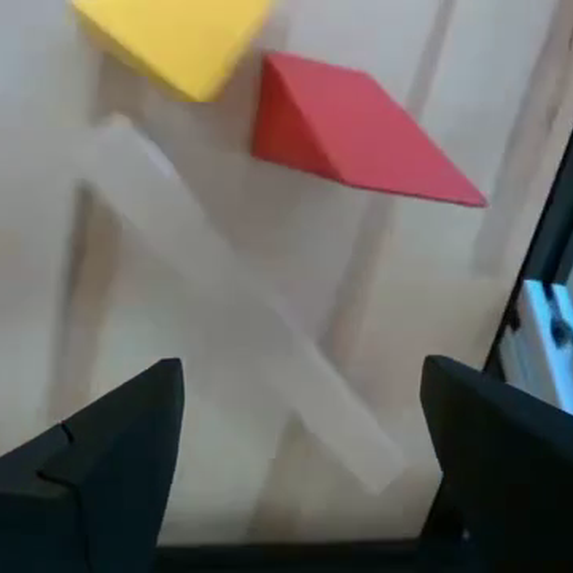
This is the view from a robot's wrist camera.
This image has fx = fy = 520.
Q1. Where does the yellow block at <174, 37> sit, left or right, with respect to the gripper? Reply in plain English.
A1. Measured against the claw, the yellow block at <174, 37> lies left.

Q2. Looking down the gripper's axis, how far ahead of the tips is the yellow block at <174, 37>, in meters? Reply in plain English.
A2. The forward distance from the fingertips along the gripper's axis to the yellow block at <174, 37> is 0.008 meters.

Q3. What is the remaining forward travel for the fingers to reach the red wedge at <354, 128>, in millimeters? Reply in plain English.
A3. The remaining forward travel before the fingers are even with the red wedge at <354, 128> is 10 millimeters.

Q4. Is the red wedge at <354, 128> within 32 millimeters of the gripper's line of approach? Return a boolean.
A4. False

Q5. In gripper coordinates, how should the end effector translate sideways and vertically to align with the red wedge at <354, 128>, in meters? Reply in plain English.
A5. Aligning the claw with the red wedge at <354, 128> in the tool frame takes 0.009 meters right and 0.051 meters up.

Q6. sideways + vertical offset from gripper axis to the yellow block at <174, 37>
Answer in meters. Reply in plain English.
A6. To line the gripper up with the yellow block at <174, 37> in its own frame, it should move 0.025 meters left and 0.067 meters up.

